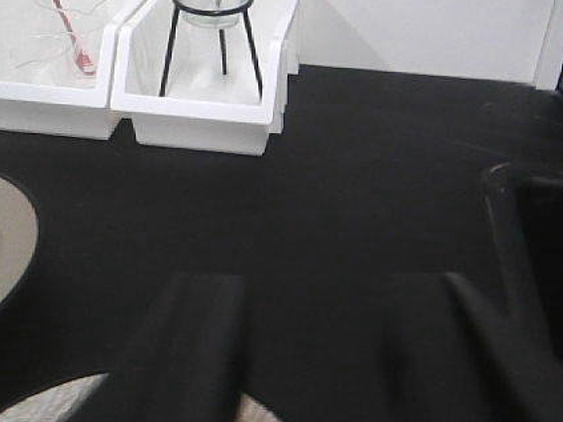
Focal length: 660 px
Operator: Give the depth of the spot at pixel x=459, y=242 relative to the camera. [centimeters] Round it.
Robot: 57 cm from the camera.
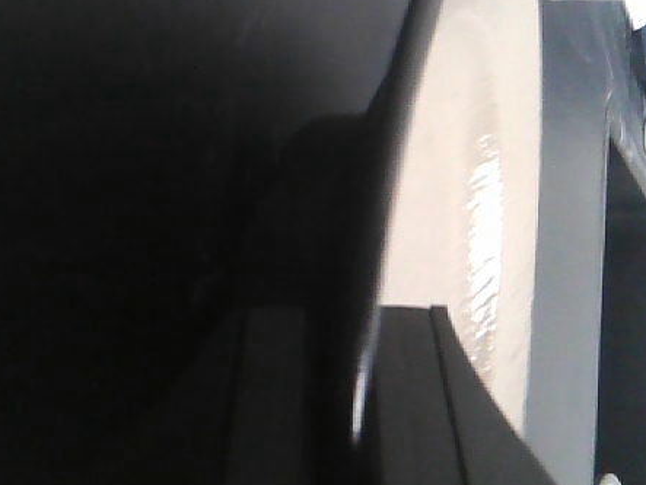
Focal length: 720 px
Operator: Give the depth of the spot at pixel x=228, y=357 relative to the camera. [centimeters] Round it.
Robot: 9 cm from the camera.
